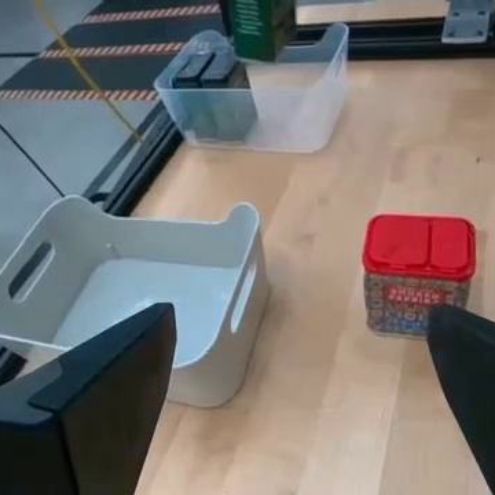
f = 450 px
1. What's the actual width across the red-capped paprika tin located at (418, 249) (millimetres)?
about 62 mm
